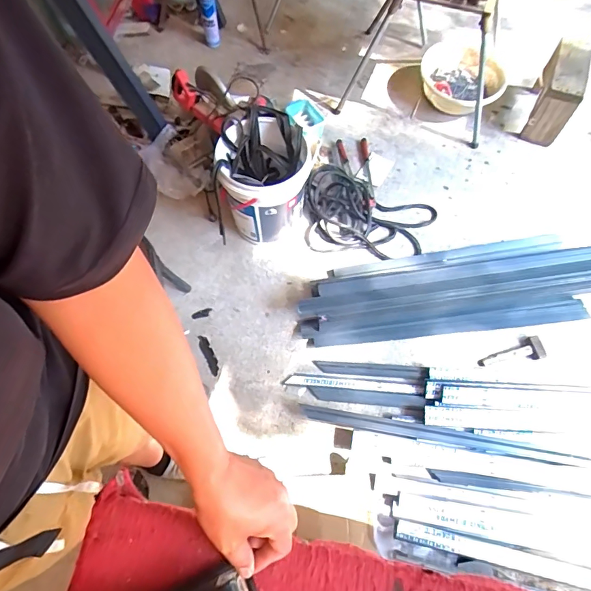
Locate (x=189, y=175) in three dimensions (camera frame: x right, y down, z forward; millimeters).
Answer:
(-433, -492, 1706)

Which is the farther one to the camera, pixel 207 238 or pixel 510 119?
pixel 510 119

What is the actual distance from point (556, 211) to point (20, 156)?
6.488 ft

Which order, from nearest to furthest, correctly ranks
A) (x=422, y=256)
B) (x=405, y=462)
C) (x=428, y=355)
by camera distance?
(x=405, y=462) → (x=428, y=355) → (x=422, y=256)

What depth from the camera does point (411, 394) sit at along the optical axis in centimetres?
139.7

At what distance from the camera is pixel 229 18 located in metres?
2.330

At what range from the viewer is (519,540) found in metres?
1.217

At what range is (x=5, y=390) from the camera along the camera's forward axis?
0.881 ft

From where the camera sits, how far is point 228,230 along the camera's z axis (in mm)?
1626

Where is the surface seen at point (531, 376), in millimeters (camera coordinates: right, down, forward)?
(808, 276, 1428)

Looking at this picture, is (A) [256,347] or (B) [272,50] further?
(B) [272,50]

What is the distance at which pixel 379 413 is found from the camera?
4.529 ft

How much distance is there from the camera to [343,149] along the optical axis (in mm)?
1791

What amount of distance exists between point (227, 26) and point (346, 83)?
902 mm

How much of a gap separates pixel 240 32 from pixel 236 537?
98.89 inches

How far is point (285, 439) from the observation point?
4.429 ft

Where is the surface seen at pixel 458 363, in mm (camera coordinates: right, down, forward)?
(566, 235, 1447)

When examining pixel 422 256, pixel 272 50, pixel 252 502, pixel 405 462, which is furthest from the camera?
pixel 272 50

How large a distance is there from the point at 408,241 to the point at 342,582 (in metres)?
1.360

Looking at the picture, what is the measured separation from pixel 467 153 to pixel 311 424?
4.463 ft

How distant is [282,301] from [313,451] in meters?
0.531

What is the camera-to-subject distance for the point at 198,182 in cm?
170.3

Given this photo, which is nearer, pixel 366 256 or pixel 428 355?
pixel 428 355
